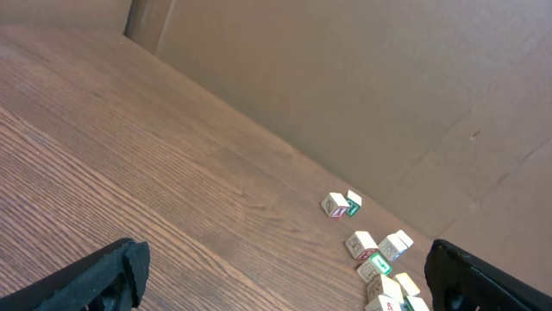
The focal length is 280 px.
Operator: If depth keying removed only the more distant of the white picture cube located at (382, 286) and the blue-faced cube located at (354, 198), would the blue-faced cube located at (354, 198) stay in the picture?
Robot: no
Operator: Subtracting the camera distance of the white picture cube located at (382, 286) from that of the blue-faced cube located at (354, 198), is the result positive or negative?
Robot: positive
